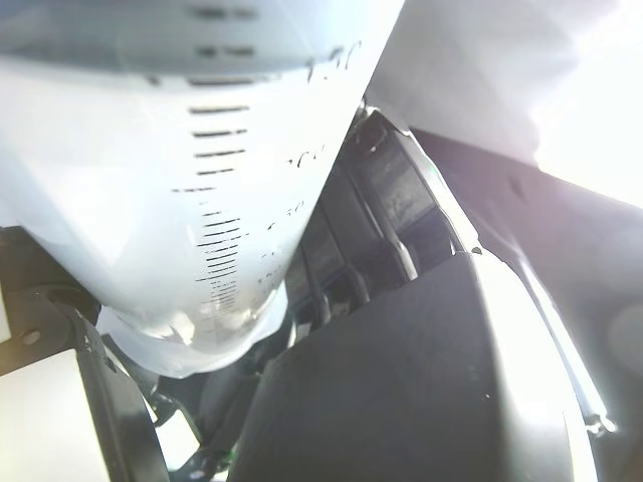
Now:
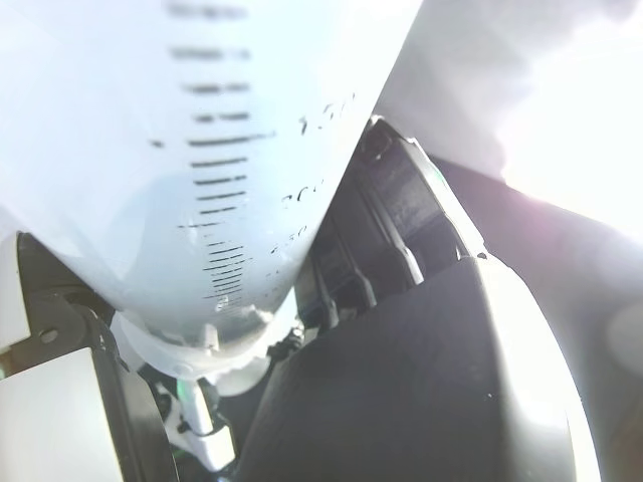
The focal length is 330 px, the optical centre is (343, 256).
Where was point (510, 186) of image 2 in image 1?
[543, 170]
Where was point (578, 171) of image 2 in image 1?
[616, 151]
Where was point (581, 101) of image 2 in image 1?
[623, 75]
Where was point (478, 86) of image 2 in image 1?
[511, 62]
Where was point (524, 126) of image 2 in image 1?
[560, 104]
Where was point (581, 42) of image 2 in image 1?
[626, 10]
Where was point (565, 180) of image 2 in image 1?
[601, 162]
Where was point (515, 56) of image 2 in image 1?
[554, 28]
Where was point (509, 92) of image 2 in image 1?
[545, 68]
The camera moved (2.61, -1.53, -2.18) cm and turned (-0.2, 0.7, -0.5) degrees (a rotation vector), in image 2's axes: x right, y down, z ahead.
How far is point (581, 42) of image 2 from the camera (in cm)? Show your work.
Same point in image 1: (626, 10)
Lens distortion: too large to triangulate
Depth: about 31.2 cm
